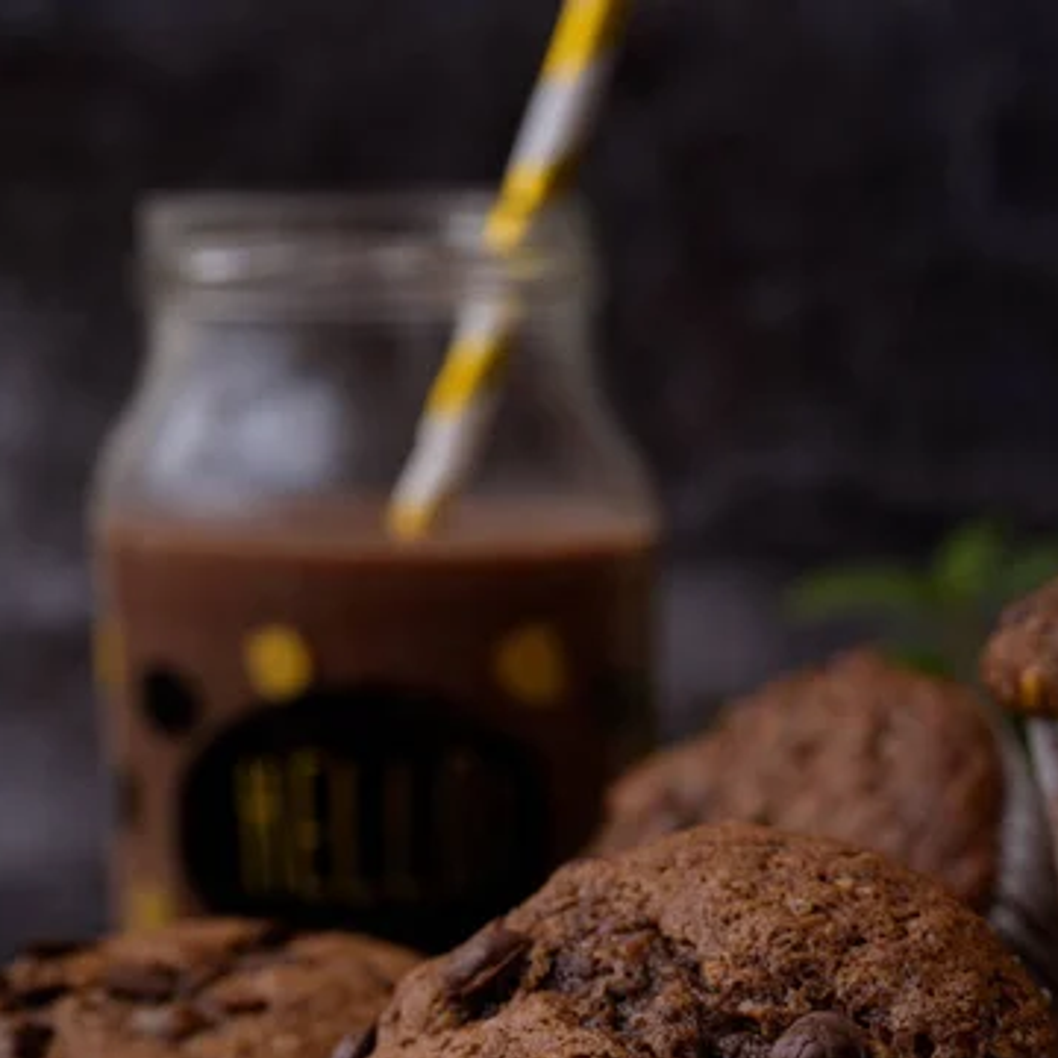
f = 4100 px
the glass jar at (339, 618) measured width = 8.1 centimeters
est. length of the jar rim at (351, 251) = 6.6 centimeters
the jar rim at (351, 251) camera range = 59.7 centimeters
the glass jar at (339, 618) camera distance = 58.7 centimeters
